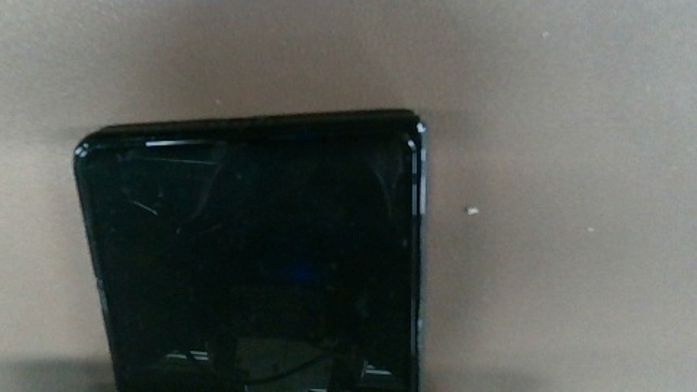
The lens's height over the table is five inches.
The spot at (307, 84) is zero inches above the table.
